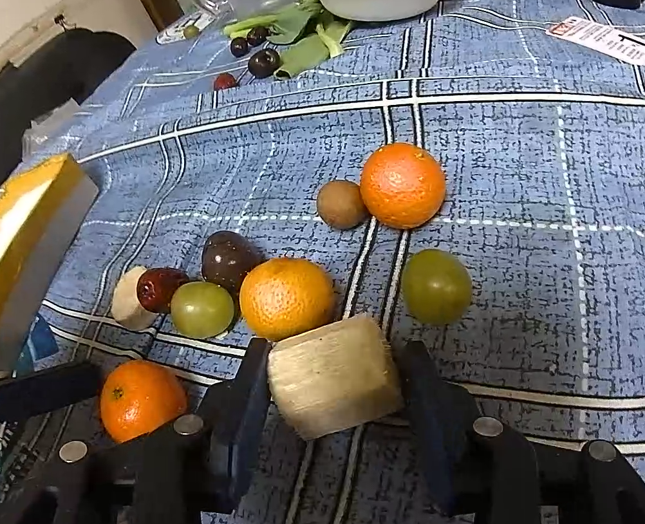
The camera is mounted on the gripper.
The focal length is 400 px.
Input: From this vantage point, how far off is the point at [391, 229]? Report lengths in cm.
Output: Around 16.7 cm.
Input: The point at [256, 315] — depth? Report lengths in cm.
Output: About 13.1 cm.
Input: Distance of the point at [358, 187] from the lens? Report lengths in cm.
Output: Roughly 16.3 cm from the viewpoint.
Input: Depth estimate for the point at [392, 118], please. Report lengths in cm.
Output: It's roughly 19.1 cm from the lens.
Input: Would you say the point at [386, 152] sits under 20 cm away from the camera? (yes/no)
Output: yes
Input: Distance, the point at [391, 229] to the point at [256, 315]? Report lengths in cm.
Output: 7.0 cm or so.
